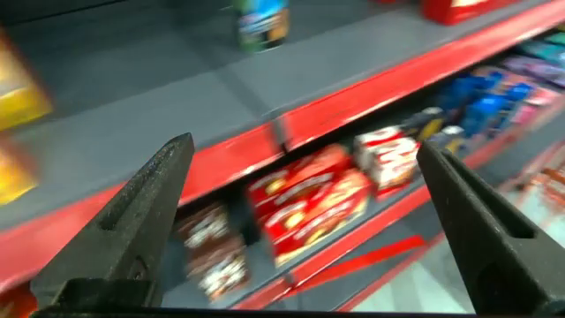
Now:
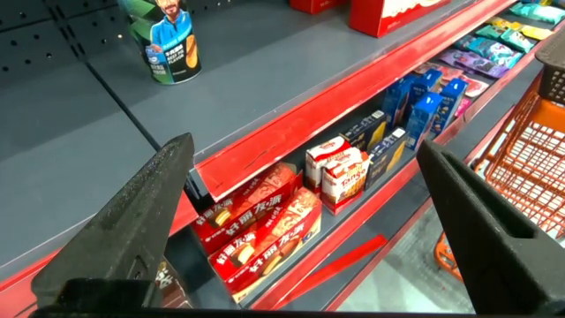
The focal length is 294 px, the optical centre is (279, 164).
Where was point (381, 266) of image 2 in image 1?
[415, 267]
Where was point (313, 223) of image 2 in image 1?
[358, 205]
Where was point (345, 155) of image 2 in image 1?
[395, 144]
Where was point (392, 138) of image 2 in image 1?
[442, 134]
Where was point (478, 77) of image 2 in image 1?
[546, 86]
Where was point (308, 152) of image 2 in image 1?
[359, 138]
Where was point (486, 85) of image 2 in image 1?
[555, 94]
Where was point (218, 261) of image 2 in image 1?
[269, 222]
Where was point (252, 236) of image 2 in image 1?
[302, 204]
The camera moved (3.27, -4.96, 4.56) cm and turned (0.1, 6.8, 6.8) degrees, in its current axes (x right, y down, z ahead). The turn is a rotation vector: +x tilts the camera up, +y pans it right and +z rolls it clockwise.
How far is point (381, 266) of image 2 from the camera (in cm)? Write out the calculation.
Match in image 1: (415, 267)
Lens distortion: small
With the camera's turn undone = (415, 267) rotated by (-0.1, -6.8, -6.8) degrees = (385, 249)
Disparity in y = 249 - 266 = -17 px
Pixels from centre = 249 - 164 = 85 px
Depth = (focal length * move down - pixels from centre * move ahead) / disparity = (294 * (-4.96) - 85 * 4.56) / (-17) = (-1458.24 - 387.6) / (-17) = -1845.84 / (-17) = 108.6 cm
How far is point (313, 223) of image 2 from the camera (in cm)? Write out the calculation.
Match in image 1: (358, 205)
Lens distortion: small
With the camera's turn undone = (358, 205) rotated by (-0.1, -6.8, -6.8) degrees = (326, 197)
Disparity in y = 197 - 223 = -26 px
Pixels from centre = 197 - 164 = 33 px
Depth = (focal length * move down - pixels from centre * move ahead) / disparity = (294 * (-4.96) - 33 * 4.56) / (-26) = (-1458.24 - 150.48) / (-26) = -1608.72 / (-26) = 61.9 cm
